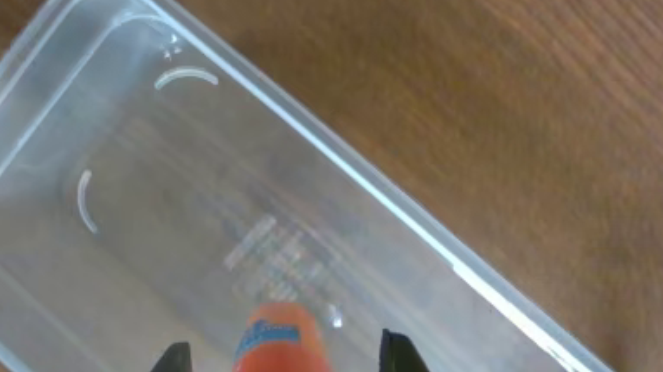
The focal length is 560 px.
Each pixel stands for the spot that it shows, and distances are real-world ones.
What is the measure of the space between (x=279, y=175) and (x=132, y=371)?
13.0 centimetres

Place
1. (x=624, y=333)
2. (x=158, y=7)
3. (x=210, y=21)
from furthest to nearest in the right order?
(x=624, y=333)
(x=210, y=21)
(x=158, y=7)

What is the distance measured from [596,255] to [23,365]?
255 mm

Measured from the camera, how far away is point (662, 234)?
286mm

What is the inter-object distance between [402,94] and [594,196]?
0.335 ft

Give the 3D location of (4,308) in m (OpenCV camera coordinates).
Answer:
(-0.124, 0.047, 0.199)

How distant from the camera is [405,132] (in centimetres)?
27.7

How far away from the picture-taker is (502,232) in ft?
0.932

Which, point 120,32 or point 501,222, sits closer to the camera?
point 120,32

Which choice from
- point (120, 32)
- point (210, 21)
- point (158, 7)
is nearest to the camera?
point (158, 7)

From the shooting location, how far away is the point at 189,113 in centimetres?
27.1

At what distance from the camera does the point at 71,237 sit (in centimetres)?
27.7

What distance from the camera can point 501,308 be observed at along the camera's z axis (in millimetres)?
287

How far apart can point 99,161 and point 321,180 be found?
4.43 inches

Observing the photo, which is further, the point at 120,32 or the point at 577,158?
the point at 577,158

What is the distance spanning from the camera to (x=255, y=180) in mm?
275

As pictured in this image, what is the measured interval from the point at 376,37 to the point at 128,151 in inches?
5.27

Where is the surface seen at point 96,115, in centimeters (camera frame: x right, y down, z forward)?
(-11.9, -3.6, 27.0)

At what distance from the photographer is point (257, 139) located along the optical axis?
0.273m

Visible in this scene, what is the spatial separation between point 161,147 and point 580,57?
0.203 metres

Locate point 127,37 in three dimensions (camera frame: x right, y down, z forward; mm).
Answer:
(-82, -60, 215)

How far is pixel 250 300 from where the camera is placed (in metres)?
0.282
